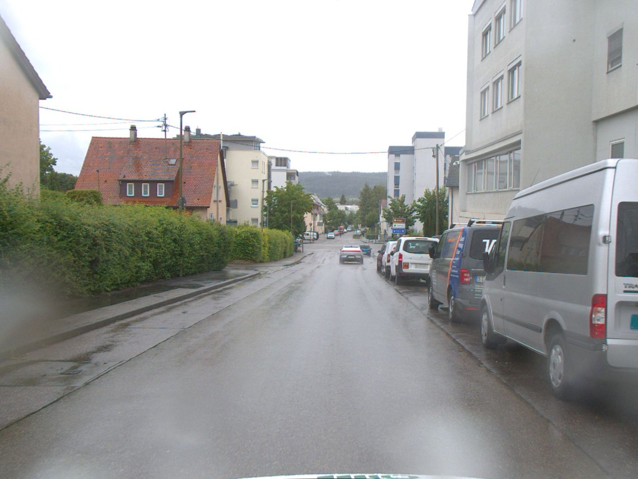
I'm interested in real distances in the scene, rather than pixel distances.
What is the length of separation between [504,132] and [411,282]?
449 inches

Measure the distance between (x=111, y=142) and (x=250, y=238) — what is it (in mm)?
15388

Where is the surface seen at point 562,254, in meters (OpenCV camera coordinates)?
(2.31, 0.14, 6.04)

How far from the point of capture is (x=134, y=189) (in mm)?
49546

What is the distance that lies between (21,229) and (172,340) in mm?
4056

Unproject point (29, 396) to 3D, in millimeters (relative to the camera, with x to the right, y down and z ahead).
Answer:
(-2921, 1504, 6577)

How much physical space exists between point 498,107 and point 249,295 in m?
21.5

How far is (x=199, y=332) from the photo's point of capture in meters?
11.3

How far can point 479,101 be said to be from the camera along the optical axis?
128ft

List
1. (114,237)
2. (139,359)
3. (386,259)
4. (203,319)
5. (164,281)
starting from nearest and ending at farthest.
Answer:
(139,359) → (203,319) → (114,237) → (164,281) → (386,259)

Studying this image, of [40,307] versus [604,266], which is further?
[40,307]

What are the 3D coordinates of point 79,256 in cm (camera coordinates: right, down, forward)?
(-542, 36, 1474)

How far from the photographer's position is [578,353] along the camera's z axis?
6.00m

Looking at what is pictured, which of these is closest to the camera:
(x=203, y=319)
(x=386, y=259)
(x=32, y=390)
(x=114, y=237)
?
(x=32, y=390)

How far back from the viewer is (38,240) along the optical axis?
12811 millimetres

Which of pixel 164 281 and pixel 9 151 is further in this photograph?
pixel 164 281

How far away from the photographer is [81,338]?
10519 millimetres

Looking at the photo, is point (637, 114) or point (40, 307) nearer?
point (40, 307)

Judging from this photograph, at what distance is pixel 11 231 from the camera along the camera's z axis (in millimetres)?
11881

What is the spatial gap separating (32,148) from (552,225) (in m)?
19.9

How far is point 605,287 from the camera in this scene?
5.64 m

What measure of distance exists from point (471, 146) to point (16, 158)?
2826 centimetres

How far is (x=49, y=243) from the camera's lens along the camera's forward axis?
13213 mm
